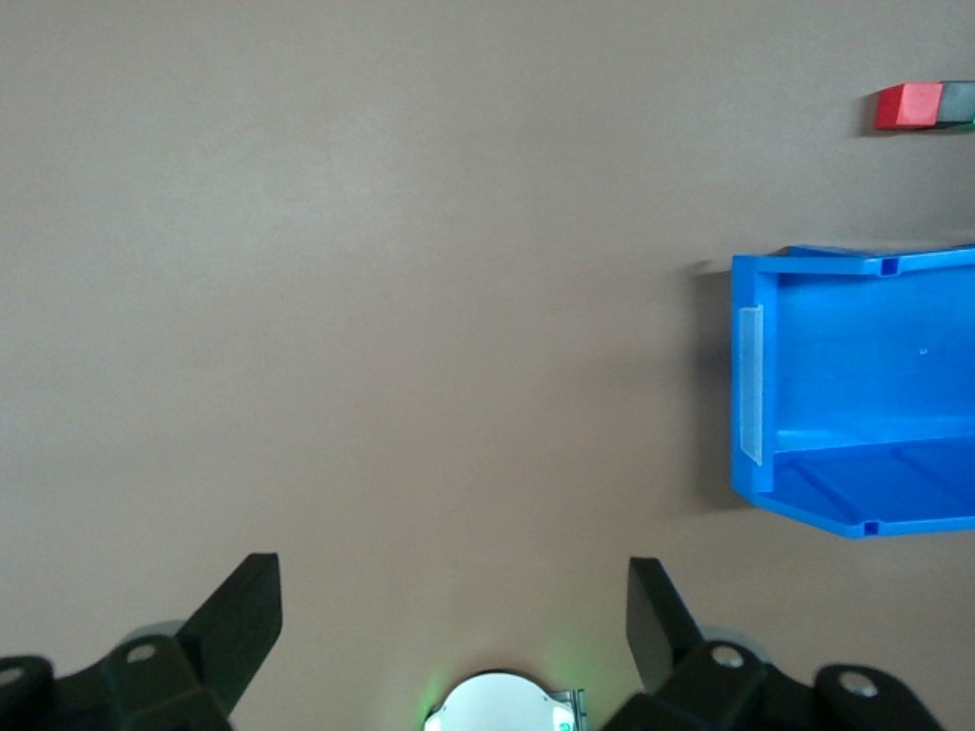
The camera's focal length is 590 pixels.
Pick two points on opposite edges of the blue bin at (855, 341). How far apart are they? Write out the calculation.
Real size ≈ 24.4 cm
Edge pixels: (853, 252), (853, 536)
Size in the image = 536 - 252 = 284 px
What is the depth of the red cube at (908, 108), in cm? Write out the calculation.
Real size ≈ 3.8 cm
Edge pixels: (908, 82), (908, 128)
Size in the image = 128 - 82 = 46 px
Depth = focal length * real size / size in the image = 590 * 3.8 / 46 = 48.7 cm
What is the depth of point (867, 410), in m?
0.618
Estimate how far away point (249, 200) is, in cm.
57.9
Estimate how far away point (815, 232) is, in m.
0.573
